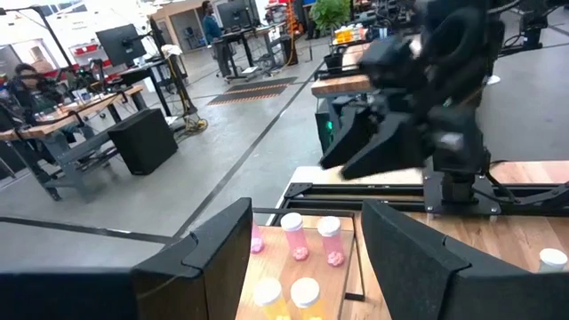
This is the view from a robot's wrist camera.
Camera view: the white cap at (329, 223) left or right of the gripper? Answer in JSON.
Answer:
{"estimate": "right"}
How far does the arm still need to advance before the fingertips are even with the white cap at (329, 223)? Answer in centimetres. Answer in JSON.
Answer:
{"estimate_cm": 19.2}
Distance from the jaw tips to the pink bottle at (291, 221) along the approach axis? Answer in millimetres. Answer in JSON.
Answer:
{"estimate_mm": 209}
